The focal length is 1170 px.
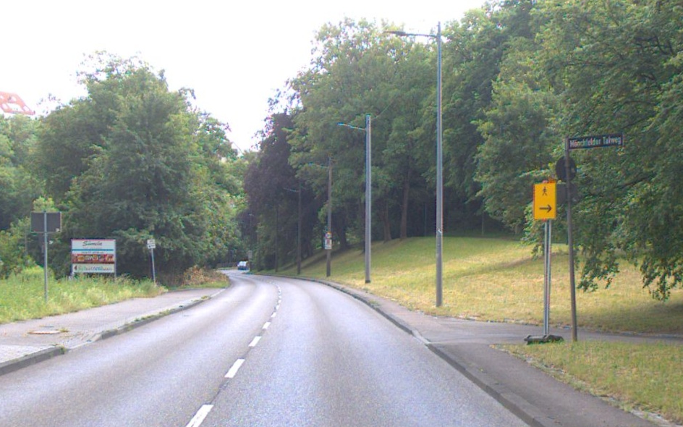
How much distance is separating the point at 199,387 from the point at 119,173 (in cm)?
6066

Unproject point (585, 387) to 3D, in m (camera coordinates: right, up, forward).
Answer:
(2.81, -1.90, 13.35)

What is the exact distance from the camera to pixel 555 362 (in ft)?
53.9

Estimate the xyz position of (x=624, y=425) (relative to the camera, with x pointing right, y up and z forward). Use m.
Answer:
(2.52, -1.80, 10.32)

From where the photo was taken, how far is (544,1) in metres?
24.0

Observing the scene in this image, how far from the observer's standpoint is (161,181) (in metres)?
72.5

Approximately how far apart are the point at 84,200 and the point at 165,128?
277 inches

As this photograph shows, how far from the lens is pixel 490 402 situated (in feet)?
42.3

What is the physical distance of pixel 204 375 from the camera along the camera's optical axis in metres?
16.6

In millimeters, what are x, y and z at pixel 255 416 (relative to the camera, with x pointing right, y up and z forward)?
(-889, -2000, 12025)

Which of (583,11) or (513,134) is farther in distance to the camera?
(513,134)

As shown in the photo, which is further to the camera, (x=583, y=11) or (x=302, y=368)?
(x=583, y=11)

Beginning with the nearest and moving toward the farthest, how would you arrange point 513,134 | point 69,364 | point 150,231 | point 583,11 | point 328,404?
1. point 328,404
2. point 69,364
3. point 583,11
4. point 513,134
5. point 150,231

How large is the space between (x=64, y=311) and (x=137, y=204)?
3941cm

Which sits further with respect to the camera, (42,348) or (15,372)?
(42,348)

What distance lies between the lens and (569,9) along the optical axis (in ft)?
77.2

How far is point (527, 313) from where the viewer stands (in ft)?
95.8

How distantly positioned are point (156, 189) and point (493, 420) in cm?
6270

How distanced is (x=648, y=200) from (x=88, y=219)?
180 feet

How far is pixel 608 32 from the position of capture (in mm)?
23475

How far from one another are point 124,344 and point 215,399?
10.9m

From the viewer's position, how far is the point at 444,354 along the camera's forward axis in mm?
19290

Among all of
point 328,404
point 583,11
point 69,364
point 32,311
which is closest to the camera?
point 328,404
